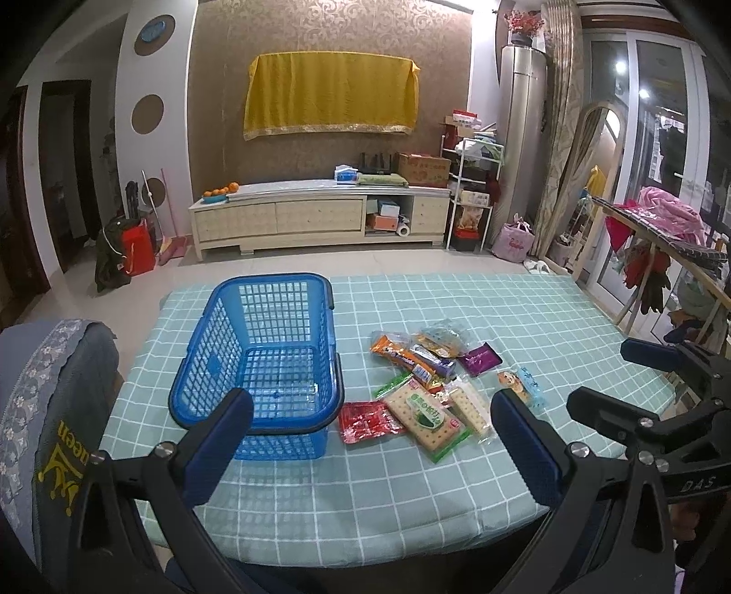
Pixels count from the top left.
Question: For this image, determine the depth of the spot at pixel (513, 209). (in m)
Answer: Approximately 1.72 m

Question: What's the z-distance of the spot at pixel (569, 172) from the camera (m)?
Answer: Approximately 1.50 m

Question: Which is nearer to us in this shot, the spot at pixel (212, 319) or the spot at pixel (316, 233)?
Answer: The spot at pixel (212, 319)

